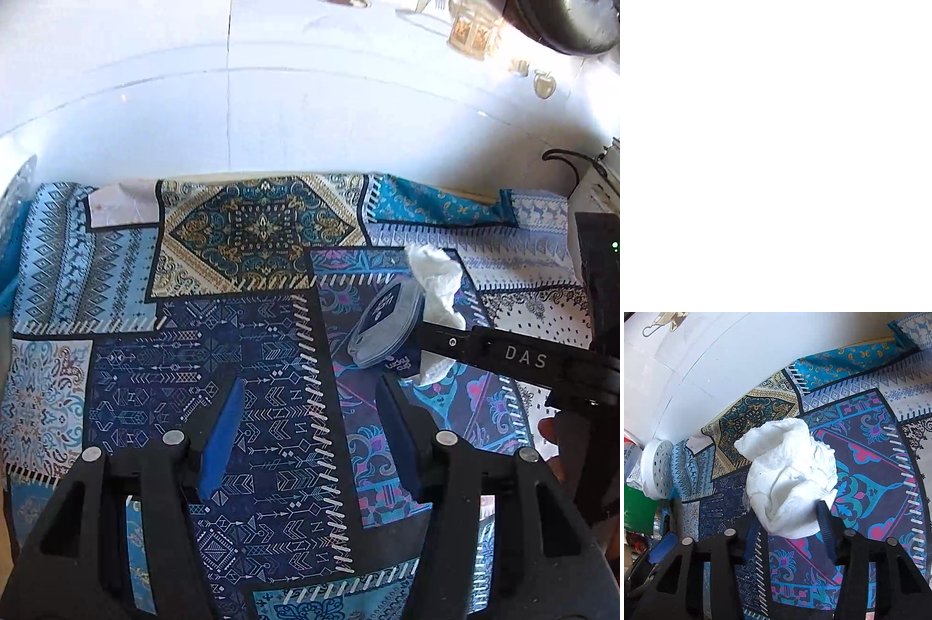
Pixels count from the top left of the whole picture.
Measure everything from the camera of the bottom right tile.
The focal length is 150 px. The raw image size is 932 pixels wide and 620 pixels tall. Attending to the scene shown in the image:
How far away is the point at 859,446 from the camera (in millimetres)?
148

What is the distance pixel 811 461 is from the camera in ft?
0.358

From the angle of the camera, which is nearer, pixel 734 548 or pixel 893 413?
pixel 734 548

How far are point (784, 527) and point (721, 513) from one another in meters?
0.196

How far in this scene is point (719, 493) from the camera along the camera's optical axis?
27.5cm

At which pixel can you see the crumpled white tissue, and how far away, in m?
(789, 477), 0.099 m

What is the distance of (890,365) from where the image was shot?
13.6 cm

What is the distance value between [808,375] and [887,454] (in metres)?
0.176

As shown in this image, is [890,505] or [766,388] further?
[766,388]

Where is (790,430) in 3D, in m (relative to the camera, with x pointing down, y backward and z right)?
(-0.026, -0.105, 0.009)

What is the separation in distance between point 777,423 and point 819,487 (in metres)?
0.060

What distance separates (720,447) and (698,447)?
0.086 metres

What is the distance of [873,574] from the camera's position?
0.090m

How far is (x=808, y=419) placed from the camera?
0.203 m

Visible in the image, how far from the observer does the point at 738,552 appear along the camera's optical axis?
0.065 metres

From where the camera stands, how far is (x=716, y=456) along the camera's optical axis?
0.329 m

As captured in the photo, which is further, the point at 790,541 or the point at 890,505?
the point at 790,541

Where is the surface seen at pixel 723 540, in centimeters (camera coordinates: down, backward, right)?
(4.1, -7.0, -3.1)
